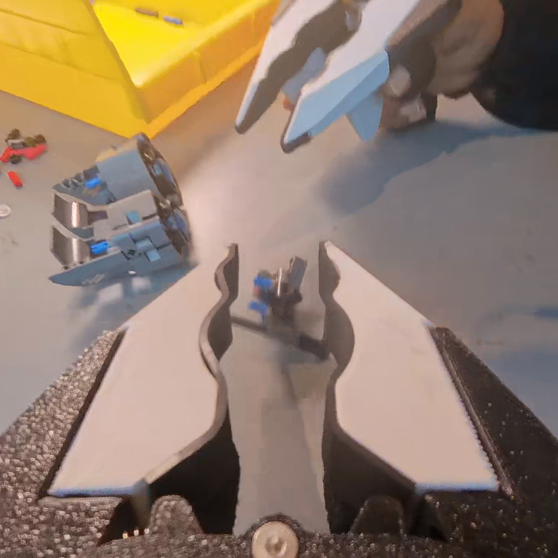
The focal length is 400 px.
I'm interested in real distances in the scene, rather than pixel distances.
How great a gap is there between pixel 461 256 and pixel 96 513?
235 millimetres

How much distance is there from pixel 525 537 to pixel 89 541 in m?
0.06

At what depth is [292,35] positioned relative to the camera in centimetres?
22.0

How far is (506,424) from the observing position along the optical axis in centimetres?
7.2

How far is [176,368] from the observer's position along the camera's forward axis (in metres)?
0.08

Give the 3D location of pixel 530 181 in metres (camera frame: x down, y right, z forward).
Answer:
(-0.068, 0.177, 0.283)

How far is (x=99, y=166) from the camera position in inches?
8.96

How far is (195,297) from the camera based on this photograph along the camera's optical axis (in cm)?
10.7

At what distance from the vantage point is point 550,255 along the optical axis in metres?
0.24

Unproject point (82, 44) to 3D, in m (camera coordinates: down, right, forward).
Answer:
(-0.144, -0.121, 0.257)

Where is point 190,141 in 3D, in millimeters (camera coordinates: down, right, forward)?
(-106, -68, 317)

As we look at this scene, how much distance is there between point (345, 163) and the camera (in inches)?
11.71

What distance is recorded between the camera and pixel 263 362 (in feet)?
0.66

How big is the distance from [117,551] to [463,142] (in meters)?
0.34

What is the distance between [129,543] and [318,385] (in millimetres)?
148

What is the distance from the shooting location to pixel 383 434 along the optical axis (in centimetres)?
7.0
